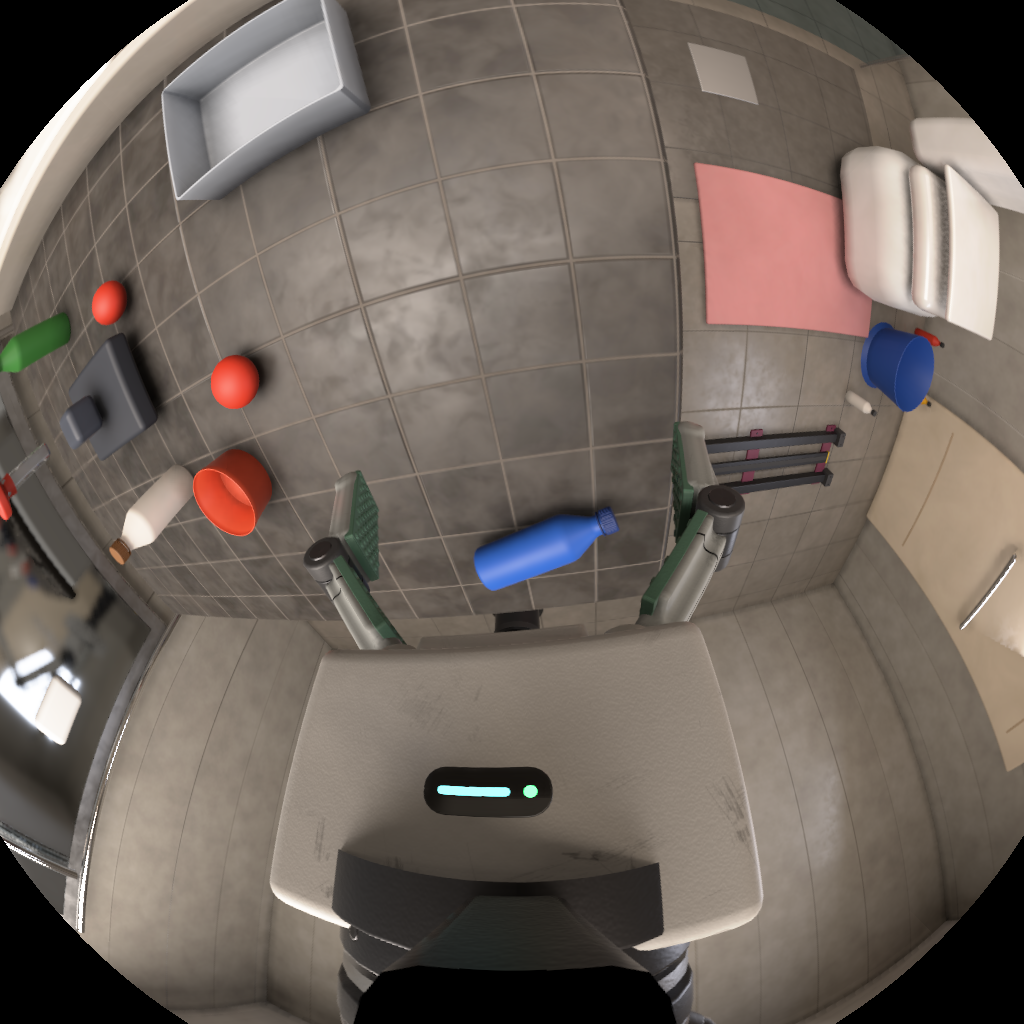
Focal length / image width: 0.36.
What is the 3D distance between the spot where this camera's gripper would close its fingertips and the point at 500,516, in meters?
0.252

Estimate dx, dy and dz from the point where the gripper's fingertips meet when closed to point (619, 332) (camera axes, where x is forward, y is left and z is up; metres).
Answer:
(0.122, -0.091, 0.134)

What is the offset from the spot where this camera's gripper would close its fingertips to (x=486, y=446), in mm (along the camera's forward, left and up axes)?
(195, 26, 44)

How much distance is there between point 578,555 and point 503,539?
84 millimetres

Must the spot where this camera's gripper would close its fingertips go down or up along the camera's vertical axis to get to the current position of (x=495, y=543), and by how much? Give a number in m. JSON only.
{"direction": "down", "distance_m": 0.055}

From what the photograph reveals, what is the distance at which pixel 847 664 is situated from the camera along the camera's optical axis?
138.9cm

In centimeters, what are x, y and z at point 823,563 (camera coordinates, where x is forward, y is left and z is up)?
(170.4, -197.2, -32.6)

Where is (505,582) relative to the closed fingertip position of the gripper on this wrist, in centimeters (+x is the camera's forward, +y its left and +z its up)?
(23.9, 0.9, -9.8)

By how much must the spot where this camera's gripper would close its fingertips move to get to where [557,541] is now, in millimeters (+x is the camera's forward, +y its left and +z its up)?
(209, -44, -50)

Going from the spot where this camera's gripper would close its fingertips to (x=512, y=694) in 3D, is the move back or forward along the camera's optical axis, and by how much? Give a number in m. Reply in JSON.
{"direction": "back", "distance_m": 0.103}

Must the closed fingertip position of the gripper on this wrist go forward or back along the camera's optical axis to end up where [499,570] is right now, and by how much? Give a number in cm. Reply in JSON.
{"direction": "forward", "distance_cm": 23.1}

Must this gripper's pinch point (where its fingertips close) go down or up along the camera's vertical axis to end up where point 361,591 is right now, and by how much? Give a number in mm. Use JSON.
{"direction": "down", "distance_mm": 43}

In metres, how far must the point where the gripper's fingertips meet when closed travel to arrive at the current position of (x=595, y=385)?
0.195

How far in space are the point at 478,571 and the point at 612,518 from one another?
0.154 m

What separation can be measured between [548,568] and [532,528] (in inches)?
1.81

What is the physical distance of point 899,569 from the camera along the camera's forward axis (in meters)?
1.194

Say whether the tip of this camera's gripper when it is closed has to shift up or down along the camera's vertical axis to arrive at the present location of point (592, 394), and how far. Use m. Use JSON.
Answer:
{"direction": "up", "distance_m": 0.087}

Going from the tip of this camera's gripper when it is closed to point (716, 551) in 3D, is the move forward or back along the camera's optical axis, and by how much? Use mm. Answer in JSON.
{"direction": "back", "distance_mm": 64}

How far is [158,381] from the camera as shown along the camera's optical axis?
0.915 ft

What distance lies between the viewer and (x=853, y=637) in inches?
58.82
